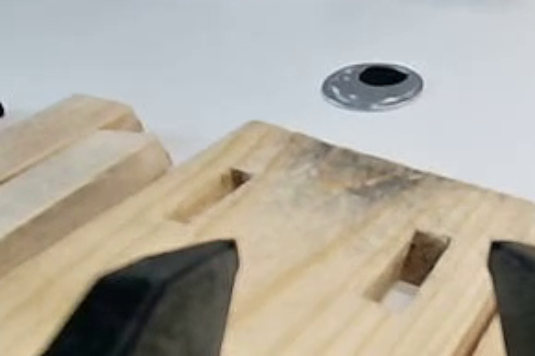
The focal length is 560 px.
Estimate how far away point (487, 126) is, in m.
0.28
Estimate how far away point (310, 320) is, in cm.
16.3
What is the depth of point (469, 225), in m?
0.19
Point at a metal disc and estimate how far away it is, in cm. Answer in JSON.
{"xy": [362, 87], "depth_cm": 32.1}
